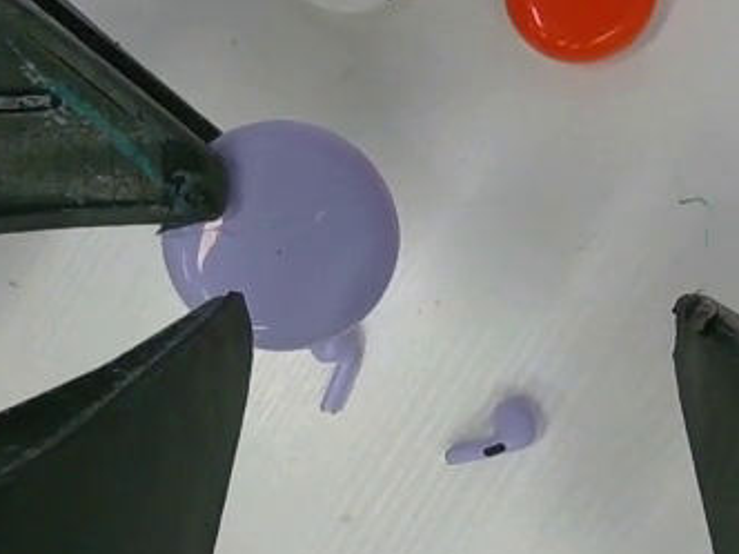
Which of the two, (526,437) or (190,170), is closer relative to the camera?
(190,170)

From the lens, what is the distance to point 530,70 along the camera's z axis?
28.3cm

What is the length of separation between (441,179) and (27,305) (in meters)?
0.160

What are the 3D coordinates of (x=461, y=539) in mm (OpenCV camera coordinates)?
(32, 88, 297)

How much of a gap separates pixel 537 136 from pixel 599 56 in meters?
0.034

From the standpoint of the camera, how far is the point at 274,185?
179 mm

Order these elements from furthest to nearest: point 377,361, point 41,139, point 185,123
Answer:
point 377,361
point 185,123
point 41,139

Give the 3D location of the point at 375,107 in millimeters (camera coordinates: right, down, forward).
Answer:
(2, -58, 297)

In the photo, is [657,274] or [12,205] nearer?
[12,205]

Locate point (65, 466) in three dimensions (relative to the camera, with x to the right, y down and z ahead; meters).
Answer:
(-0.028, 0.017, 0.086)

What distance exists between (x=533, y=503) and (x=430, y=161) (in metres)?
0.120

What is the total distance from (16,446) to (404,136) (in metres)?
0.221

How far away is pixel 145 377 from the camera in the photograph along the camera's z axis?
10.8cm

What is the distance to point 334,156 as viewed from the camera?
18.0 centimetres

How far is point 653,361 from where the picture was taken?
0.912ft

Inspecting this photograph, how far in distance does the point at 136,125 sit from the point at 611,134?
0.166 meters

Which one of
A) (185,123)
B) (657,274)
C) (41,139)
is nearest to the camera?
(41,139)

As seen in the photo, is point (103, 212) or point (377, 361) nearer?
point (103, 212)

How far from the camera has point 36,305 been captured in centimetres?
33.3

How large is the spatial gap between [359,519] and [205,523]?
0.185m

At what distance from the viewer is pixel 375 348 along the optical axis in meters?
0.301

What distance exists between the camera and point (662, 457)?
10.98 inches

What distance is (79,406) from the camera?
100mm
